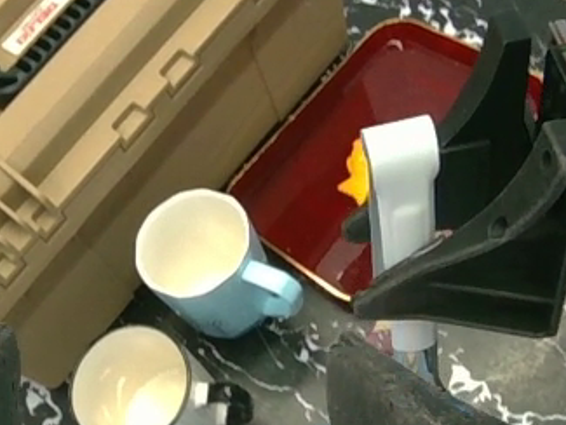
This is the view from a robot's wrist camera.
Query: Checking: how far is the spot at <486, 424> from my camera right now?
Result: 99 mm
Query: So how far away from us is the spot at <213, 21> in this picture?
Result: 502 mm
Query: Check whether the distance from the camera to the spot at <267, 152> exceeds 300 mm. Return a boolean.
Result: true
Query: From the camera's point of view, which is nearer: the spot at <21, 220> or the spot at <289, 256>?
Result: the spot at <21, 220>
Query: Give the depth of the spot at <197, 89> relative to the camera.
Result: 513 mm
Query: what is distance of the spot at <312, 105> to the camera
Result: 667 mm
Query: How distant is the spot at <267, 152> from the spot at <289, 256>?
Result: 99 mm
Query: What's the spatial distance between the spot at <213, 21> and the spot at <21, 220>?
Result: 181 mm
